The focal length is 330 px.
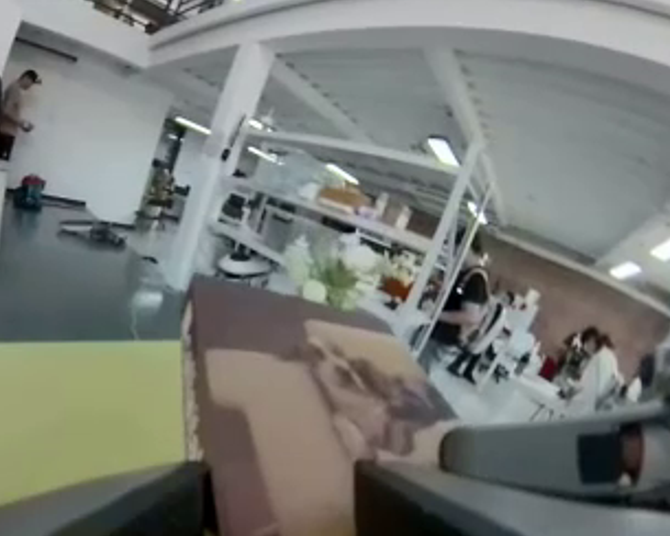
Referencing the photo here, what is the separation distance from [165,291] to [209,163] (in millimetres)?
1199

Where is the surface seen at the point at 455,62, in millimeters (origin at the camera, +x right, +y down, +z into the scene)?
(955, -1558, 2327)

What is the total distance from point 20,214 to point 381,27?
4.247 m

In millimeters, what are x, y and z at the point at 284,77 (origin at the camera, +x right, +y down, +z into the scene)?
(-483, -2062, 3313)

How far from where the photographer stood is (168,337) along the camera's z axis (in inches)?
76.56

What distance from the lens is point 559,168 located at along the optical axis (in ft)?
10.915

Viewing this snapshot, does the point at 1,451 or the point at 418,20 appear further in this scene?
the point at 418,20

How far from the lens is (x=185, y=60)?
125.57 inches

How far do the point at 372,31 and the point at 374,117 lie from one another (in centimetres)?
225.2

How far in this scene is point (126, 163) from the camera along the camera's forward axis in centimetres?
473.2

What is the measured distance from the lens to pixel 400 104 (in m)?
3.524

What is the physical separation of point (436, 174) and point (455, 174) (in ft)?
0.686

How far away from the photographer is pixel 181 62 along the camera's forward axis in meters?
3.286

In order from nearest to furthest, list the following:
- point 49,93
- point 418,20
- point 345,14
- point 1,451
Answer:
point 1,451 → point 418,20 → point 345,14 → point 49,93

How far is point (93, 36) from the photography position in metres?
2.906

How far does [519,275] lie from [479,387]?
242.4cm

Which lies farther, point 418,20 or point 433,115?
point 433,115

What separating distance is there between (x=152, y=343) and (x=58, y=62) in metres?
5.272

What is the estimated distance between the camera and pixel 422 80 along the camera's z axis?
9.338ft

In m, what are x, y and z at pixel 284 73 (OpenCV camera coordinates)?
(-0.478, -2.101, 3.288)

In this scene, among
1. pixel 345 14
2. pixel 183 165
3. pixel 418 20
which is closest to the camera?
pixel 418 20

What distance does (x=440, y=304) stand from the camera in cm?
216.2

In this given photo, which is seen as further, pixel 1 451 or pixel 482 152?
pixel 482 152
